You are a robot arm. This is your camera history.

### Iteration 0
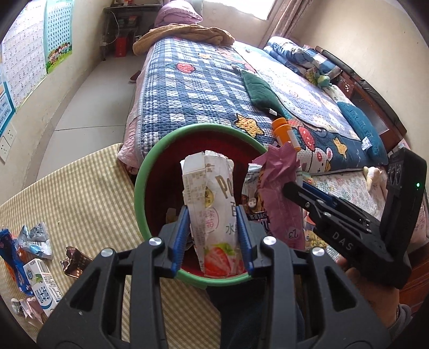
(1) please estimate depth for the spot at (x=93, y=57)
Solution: 1089 mm
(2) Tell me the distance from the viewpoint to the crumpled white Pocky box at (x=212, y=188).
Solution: 118 mm
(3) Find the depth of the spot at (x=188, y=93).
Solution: 440 mm
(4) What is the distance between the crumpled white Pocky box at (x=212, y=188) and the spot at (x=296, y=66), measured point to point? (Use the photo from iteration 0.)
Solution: 1831 mm
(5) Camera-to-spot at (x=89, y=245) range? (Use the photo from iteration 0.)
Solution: 202 mm

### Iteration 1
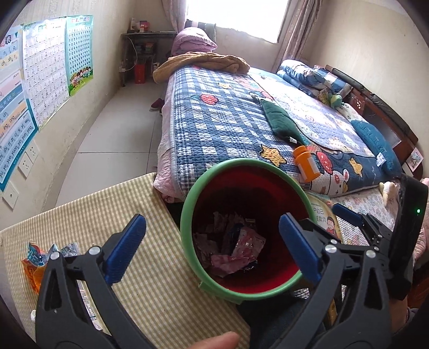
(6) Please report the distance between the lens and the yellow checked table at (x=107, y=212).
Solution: 291 mm
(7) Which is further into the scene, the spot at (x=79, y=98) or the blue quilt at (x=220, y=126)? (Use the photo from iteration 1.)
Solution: the spot at (x=79, y=98)
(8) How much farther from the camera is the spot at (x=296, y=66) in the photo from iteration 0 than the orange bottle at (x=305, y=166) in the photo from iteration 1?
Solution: 868 mm
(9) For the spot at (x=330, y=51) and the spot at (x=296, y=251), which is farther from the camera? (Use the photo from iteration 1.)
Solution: the spot at (x=330, y=51)
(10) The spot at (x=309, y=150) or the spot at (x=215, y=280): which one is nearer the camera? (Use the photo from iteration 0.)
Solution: the spot at (x=215, y=280)
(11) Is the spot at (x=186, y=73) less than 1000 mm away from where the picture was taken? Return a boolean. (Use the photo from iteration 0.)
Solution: true
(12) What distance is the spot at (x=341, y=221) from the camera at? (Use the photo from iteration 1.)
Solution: 458 mm
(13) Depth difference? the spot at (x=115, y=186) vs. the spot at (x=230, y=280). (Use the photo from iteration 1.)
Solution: 64 mm
